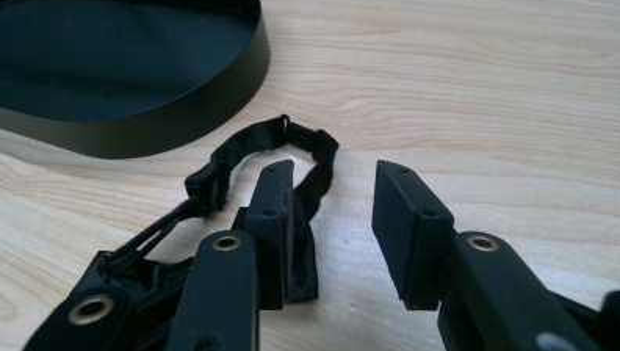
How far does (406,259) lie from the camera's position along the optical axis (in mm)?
79

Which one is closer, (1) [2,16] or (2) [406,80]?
(2) [406,80]

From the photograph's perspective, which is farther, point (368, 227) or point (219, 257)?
point (368, 227)

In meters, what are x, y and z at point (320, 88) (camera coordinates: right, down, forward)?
(0.006, -0.051, 0.201)

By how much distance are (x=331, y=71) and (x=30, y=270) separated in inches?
7.31

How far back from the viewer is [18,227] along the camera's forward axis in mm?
164

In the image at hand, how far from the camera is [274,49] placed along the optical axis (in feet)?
0.747

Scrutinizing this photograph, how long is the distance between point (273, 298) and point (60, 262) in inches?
5.03

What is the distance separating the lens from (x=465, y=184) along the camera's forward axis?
0.156 meters

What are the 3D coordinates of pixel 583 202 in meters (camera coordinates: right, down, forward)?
(0.118, 0.012, 0.147)

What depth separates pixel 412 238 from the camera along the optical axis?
77 mm

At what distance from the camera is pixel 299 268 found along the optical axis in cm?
12.9

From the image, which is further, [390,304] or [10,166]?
[10,166]

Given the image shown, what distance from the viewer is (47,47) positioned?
0.833 feet

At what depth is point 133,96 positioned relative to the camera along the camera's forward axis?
21.1 centimetres

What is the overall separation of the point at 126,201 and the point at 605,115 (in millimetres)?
245

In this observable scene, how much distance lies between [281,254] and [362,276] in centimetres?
7.0
